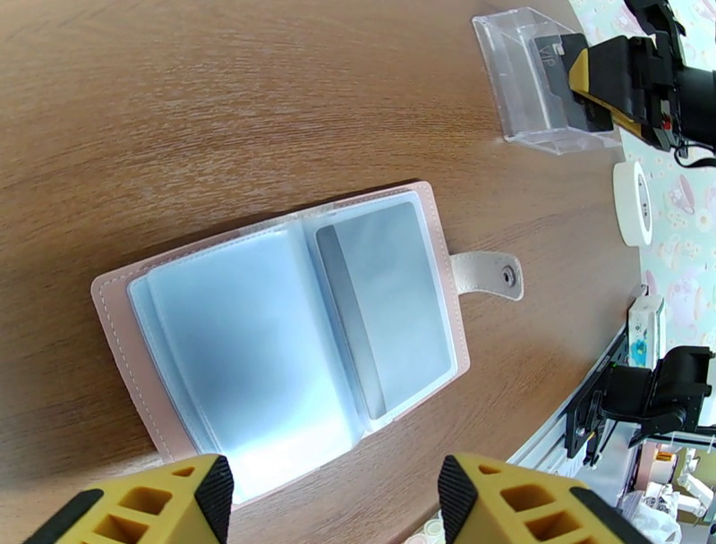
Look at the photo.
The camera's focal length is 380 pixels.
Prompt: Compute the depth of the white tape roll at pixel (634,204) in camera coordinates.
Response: 34.4 cm

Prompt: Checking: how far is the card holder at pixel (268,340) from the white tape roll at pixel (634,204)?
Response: 46.0 cm

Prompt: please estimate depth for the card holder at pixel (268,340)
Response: 12.8 cm

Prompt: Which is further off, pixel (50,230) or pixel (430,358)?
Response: pixel (430,358)

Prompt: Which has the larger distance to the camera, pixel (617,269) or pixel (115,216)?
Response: pixel (617,269)

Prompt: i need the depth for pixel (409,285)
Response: 16.3 cm

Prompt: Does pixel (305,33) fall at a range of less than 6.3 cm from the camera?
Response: no

